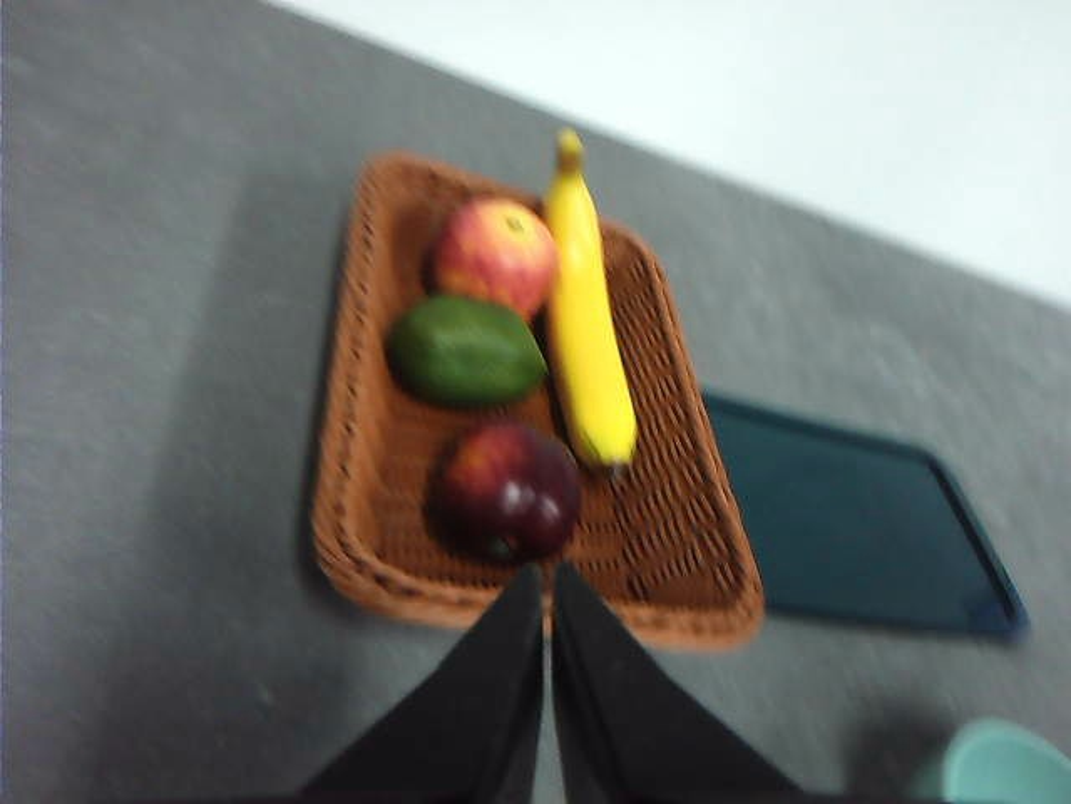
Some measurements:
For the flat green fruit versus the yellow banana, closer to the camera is the flat green fruit.
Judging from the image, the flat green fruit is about 7.7 centimetres long.
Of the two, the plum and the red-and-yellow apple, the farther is the red-and-yellow apple.
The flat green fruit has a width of 5.5 centimetres.
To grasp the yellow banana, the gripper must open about 3.6 centimetres.
